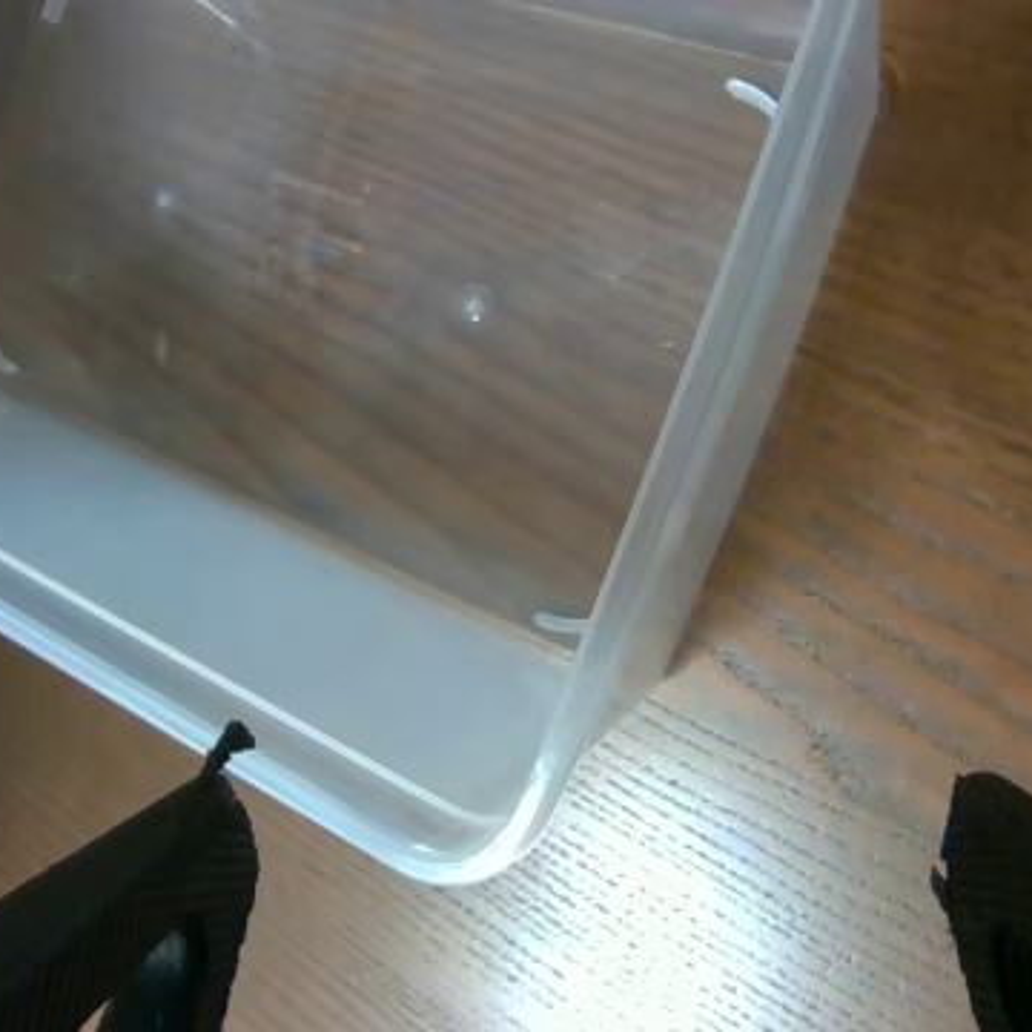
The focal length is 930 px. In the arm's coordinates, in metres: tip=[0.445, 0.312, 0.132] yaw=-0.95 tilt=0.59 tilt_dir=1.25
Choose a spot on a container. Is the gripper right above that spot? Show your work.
Container: pixel (270, 374)
Going straight down, the gripper lands at: (801, 677)
Offset right in the picture ≈ -0.159 m
Offset up in the picture ≈ 0.083 m
Picture right, in the arm's axes = (cos(yaw), sin(yaw)) = (cos(-0.95), sin(-0.95)) = (0.582, -0.813)
Picture up, in the arm's axes = (-sin(yaw), cos(yaw)) = (0.813, 0.582)
Move = offset right × picture right + offset up × picture up = -0.159 × (0.582, -0.813) + 0.083 × (0.813, 0.582) = (-0.025, 0.178) m
Goal = tip + move = (0.445, 0.312) + (-0.025, 0.178) = (0.420, 0.490) m
Distance to move = √((-0.025)² + 0.178²) = 0.180 m
Lined up (within 0.02 m)? 0.180 ≥ 0.02, so no
